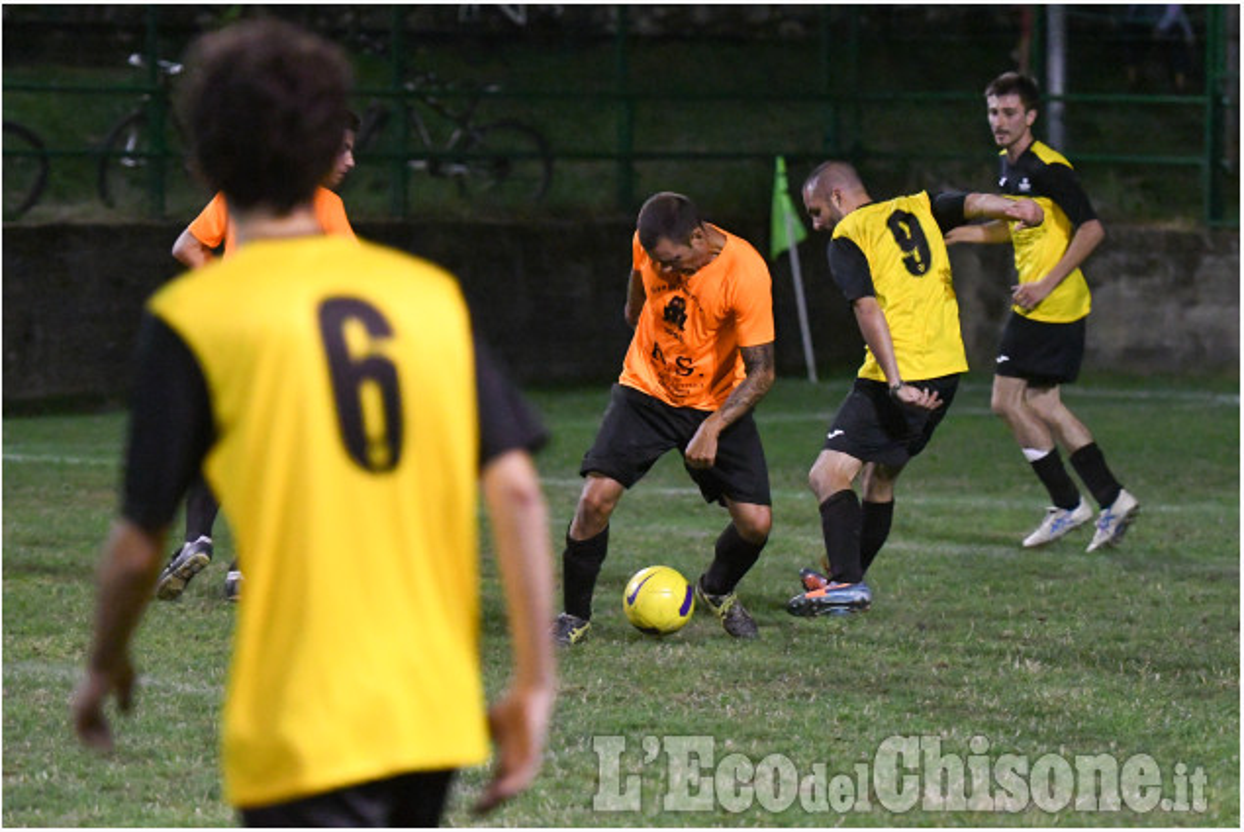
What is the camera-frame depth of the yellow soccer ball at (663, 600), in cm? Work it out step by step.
Opposite edges: (622, 600), (695, 600)
Real span across the line of sight ≈ 26.0 cm
Span in the image = 695 − 622 = 73 px
Focal length ≈ 4090 px
Distance from the camera = focal length × real span ÷ span in the image = 4090 × 26.0 ÷ 73 = 1456.7 cm
